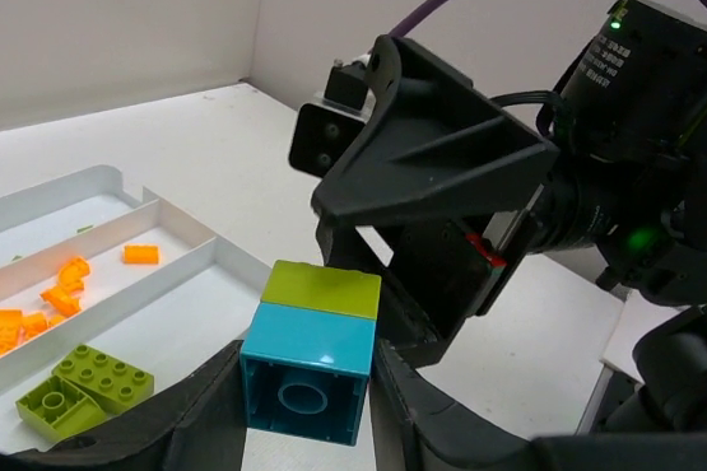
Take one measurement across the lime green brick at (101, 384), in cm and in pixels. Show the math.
Real size ≈ 3.3 cm
Opposite edges: (94, 400), (113, 358)
Apparent size = √((113 - 94)² + (400 - 358)²) = 46 px
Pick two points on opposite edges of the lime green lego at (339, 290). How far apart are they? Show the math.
Real size ≈ 3.1 cm
Opposite edges: (269, 280), (379, 297)
Apparent size = √((379 - 269)² + (297 - 280)²) = 111 px
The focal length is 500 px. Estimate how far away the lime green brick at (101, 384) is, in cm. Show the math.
Distance from the camera = focal length × real size / apparent size = 500 × 3.3 / 46 = 35.9 cm
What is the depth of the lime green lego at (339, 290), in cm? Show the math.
Distance from the camera = focal length × real size / apparent size = 500 × 3.1 / 111 = 14.0 cm
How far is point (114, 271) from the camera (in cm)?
45.8
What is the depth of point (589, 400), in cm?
49.0
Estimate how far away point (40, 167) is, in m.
0.547
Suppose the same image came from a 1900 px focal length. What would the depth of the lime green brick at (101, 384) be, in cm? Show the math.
Distance from the camera = focal length × real size / apparent size = 1900 × 3.3 / 46 = 136.3 cm
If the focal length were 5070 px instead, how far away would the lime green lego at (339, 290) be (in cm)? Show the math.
Distance from the camera = focal length × real size / apparent size = 5070 × 3.1 / 111 = 141.6 cm
